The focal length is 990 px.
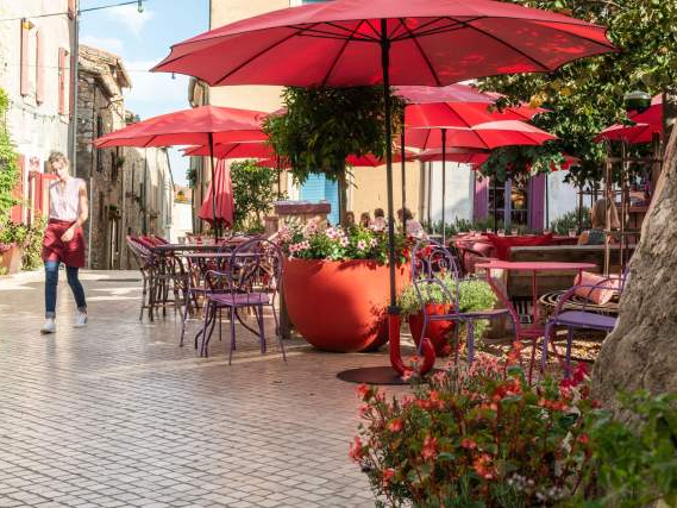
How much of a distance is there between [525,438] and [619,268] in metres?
7.54

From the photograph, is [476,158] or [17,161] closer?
[476,158]

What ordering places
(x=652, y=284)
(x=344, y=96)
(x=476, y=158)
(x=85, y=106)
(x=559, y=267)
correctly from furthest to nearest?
(x=85, y=106), (x=476, y=158), (x=344, y=96), (x=559, y=267), (x=652, y=284)

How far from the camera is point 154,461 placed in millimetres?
4615

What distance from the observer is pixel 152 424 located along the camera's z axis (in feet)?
18.0

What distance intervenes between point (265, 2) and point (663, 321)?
70.7ft

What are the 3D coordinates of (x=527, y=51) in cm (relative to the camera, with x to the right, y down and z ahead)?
(130, -139, 680)

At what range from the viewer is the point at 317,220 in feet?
28.7

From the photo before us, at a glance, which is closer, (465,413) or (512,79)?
(465,413)

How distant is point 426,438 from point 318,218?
21.2ft

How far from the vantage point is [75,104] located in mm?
27564

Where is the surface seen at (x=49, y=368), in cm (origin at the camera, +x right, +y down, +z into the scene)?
(-218, 86, 750)

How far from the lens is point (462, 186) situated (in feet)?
73.6

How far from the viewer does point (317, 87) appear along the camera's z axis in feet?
27.0

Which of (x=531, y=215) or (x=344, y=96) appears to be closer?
(x=344, y=96)

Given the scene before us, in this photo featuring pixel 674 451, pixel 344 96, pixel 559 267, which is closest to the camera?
pixel 674 451

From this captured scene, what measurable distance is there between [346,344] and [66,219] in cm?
331

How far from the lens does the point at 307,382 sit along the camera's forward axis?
6.88 meters

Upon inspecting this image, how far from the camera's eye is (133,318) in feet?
37.4

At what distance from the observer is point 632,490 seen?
1.96m

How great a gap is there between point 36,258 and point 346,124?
1437 centimetres

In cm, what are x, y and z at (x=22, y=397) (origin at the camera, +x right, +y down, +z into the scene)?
(-200, 91, 629)

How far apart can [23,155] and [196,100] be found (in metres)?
12.1
